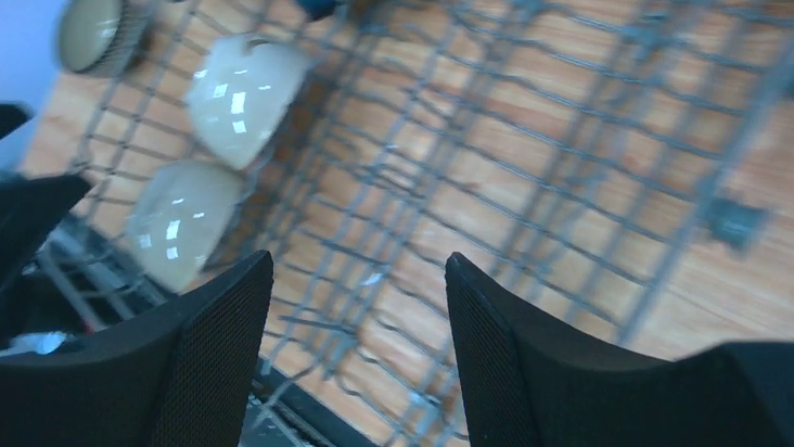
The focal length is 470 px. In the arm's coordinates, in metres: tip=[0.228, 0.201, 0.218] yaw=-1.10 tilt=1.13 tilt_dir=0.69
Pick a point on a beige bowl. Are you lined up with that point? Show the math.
Beige bowl: at (247, 80)
Where the gripper would land if lowered vertically: (491, 284)
Offset right in the image ≈ -0.154 m
Offset up in the image ≈ 0.148 m
Image right, in the arm's axes = (cos(yaw), sin(yaw)) = (cos(-1.10), sin(-1.10)) = (0.454, -0.891)
Image up, in the arm's axes = (-sin(yaw), cos(yaw)) = (0.891, 0.454)
Move = offset right × image right + offset up × image up = -0.154 × (0.454, -0.891) + 0.148 × (0.891, 0.454) = (0.062, 0.204) m
Target = tip + move = (0.228, 0.201) + (0.062, 0.204) = (0.290, 0.405) m
Distance to move = √(0.062² + 0.204²) = 0.213 m
Lined up (within 0.02 m)? 0.213 ≥ 0.02, so no
